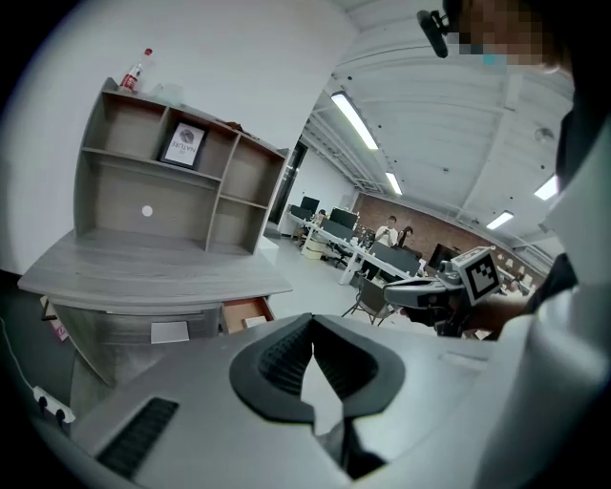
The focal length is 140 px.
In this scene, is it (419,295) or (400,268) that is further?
(400,268)

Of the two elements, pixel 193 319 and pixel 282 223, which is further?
pixel 282 223

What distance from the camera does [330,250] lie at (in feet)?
14.17

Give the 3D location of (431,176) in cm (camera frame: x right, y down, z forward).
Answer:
(281.0, -155.4, 251.0)

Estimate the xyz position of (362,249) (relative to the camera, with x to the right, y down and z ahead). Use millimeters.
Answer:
(980, 97, 2486)

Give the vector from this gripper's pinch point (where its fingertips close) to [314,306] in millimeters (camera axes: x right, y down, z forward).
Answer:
(85, 755, 1689)

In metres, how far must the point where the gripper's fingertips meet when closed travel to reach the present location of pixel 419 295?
0.19

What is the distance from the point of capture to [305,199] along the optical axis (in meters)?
3.77

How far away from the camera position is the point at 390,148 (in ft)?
8.04

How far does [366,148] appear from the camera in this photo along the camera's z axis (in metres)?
2.87

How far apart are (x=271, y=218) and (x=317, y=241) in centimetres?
163.7

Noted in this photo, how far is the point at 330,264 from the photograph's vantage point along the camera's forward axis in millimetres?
3678

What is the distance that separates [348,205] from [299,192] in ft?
8.03

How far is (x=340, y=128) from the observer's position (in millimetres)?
2516

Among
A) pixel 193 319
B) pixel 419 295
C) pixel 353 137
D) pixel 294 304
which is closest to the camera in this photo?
pixel 419 295

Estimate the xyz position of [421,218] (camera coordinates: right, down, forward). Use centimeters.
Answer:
(385.5, -88.6, 410.9)

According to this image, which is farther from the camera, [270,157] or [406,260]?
[406,260]

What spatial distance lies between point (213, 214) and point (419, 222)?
556.3 cm

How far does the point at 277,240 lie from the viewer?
382.4 centimetres

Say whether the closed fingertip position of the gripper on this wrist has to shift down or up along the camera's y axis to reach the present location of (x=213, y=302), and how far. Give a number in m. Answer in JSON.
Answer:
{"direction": "down", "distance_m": 0.150}

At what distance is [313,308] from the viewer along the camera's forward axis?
1.75 meters

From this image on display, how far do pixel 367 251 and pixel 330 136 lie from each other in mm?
2609

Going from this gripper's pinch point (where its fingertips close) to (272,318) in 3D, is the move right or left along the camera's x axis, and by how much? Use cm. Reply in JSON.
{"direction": "left", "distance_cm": 15.2}

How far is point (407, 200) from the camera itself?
4369 mm

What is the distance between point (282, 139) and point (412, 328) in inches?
126.53

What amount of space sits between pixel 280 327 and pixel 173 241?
785mm

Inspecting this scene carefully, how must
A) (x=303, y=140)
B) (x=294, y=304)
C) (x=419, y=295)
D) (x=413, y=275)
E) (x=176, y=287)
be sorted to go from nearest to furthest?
(x=419, y=295) < (x=176, y=287) < (x=294, y=304) < (x=413, y=275) < (x=303, y=140)
